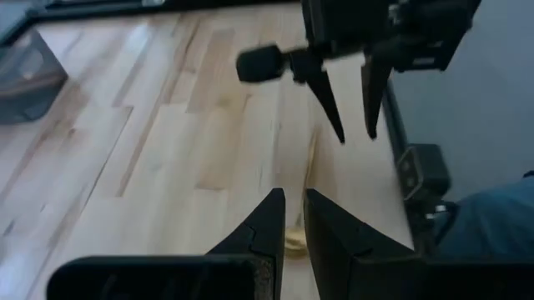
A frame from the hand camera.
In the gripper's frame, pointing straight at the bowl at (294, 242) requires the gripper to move down.
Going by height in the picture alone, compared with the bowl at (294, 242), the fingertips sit higher.
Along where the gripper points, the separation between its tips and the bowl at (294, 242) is 5 in.
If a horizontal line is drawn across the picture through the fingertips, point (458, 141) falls above it.
